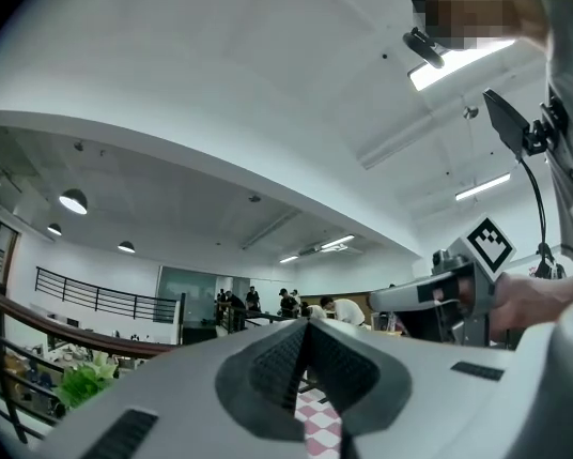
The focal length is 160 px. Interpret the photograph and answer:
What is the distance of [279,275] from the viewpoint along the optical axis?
6.30m

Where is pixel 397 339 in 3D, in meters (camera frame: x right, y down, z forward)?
(0.055, 0.056, 0.060)

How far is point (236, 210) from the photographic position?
4.09m

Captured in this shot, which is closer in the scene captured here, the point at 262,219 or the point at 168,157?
the point at 168,157

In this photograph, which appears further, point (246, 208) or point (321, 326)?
point (246, 208)

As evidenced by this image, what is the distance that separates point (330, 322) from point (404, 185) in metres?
3.99

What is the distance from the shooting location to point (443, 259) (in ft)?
0.52

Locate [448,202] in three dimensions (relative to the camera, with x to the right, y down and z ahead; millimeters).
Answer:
(4279, -790, 3061)

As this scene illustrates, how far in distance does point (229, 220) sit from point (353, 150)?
12.001ft

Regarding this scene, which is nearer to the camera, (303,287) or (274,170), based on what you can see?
(274,170)

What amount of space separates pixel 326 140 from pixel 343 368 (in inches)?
101.25

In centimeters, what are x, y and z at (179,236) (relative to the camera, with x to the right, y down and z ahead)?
(-373.8, 22.4, 512.7)

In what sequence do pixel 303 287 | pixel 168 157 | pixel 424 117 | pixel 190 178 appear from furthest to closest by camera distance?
pixel 303 287 > pixel 190 178 > pixel 424 117 > pixel 168 157

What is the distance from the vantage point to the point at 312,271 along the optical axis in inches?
240.14

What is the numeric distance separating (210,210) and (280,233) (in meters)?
2.24

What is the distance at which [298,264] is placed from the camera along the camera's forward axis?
6.42 metres

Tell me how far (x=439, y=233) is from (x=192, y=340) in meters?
8.18

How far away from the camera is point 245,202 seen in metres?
3.81

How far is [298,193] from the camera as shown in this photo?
4.699 feet

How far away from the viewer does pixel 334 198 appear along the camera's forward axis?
1.72 m

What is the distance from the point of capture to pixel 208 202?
379.5 cm

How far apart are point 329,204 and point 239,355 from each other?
1682mm

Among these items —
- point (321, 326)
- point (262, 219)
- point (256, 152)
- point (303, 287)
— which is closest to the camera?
point (321, 326)
